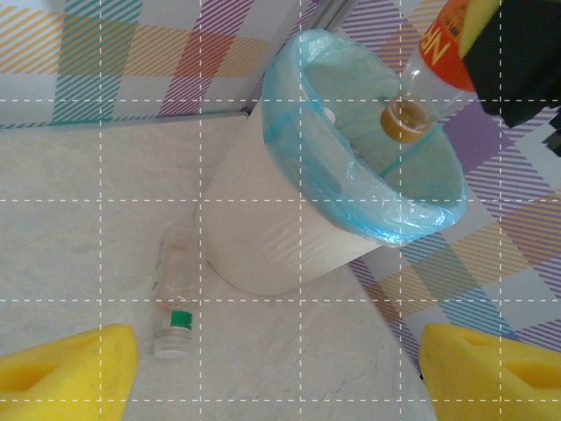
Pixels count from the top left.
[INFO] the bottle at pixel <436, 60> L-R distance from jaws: right 4.1 inches
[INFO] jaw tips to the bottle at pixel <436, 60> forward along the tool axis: 6.8 inches
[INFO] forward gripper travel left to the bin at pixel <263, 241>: 11.5 inches
